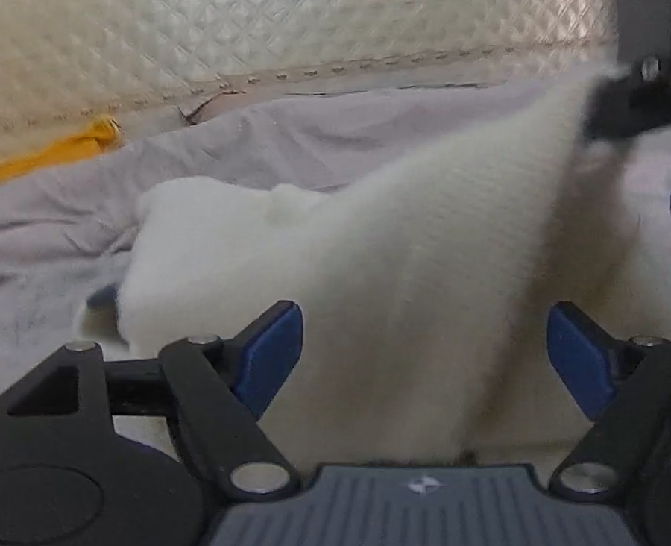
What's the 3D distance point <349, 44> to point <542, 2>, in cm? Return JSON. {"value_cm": 49.1}
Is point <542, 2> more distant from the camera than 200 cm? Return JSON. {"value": false}
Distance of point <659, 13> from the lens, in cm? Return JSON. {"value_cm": 125.1}
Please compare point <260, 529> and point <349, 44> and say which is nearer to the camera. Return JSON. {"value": "point <260, 529>"}
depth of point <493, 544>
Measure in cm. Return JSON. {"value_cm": 5.4}
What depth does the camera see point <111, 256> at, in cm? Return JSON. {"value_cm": 70.1}
